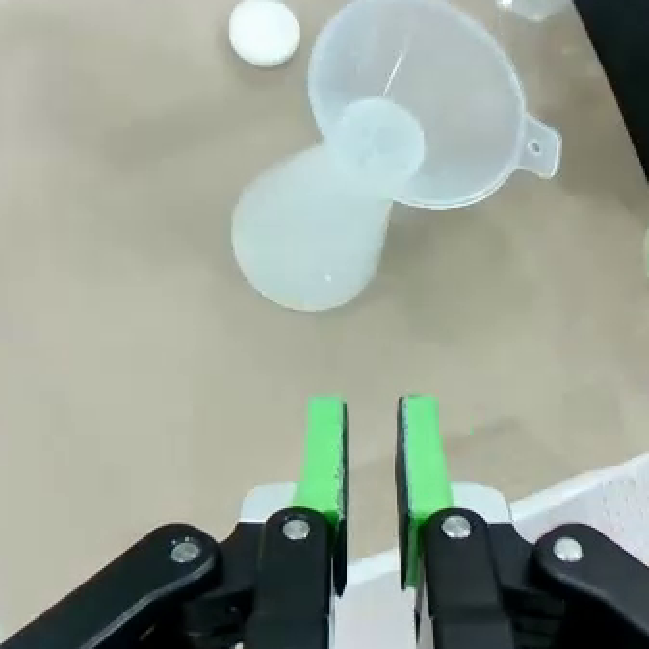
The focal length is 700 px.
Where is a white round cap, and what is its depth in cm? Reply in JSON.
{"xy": [262, 27], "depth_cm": 51.4}
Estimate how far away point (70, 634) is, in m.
0.08
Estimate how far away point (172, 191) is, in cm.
46.8
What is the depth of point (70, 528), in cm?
39.0
